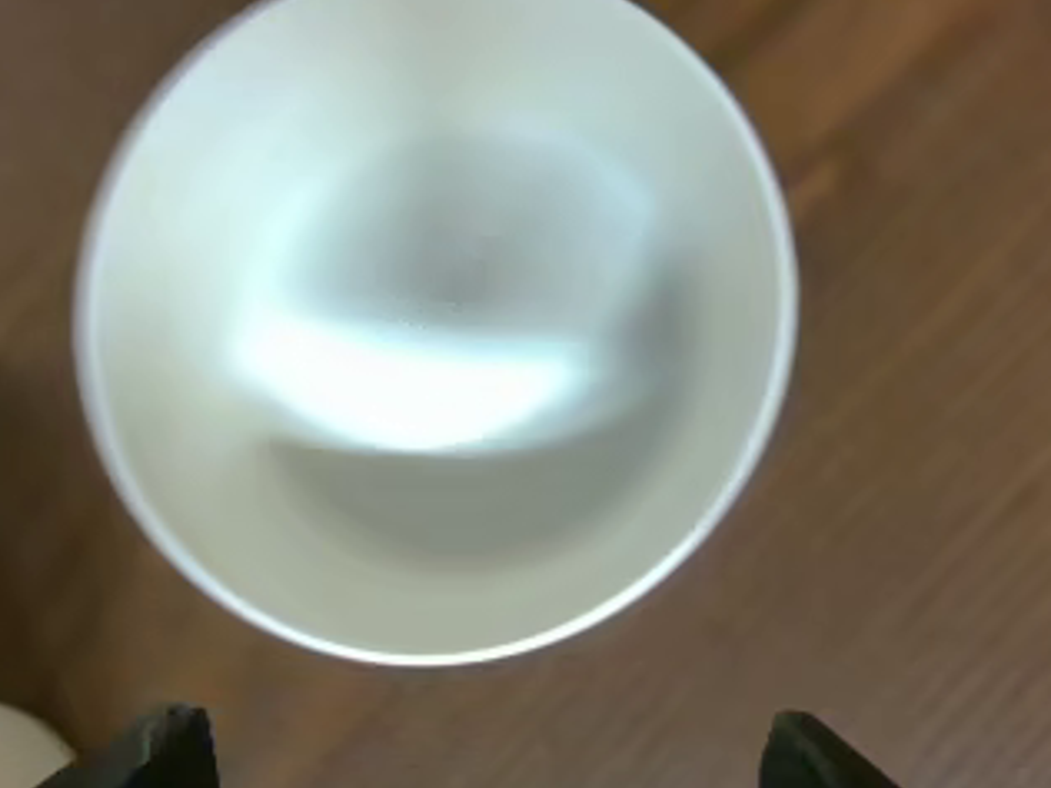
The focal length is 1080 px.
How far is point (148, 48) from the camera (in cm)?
24.2
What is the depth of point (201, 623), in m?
0.225
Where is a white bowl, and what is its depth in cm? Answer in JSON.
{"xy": [440, 290], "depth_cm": 22.3}
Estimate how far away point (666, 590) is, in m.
0.210
